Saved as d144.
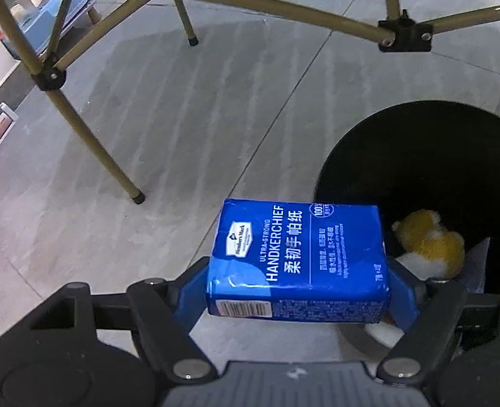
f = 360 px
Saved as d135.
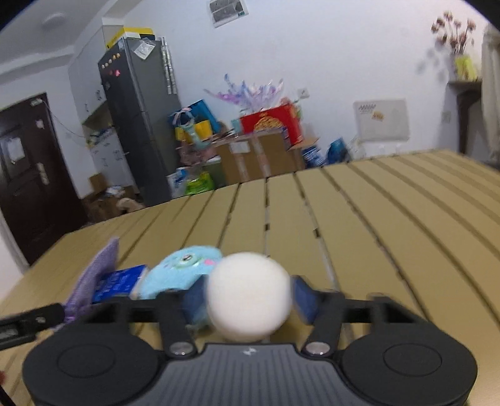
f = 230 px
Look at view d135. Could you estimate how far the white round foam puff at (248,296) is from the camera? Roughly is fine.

5 in.

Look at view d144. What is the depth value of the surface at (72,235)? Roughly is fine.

25 in.

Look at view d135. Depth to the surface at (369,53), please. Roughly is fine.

49 in.

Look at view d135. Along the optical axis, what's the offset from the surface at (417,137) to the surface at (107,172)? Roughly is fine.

54 in.

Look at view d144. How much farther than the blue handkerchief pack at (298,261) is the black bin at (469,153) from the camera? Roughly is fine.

7 in.

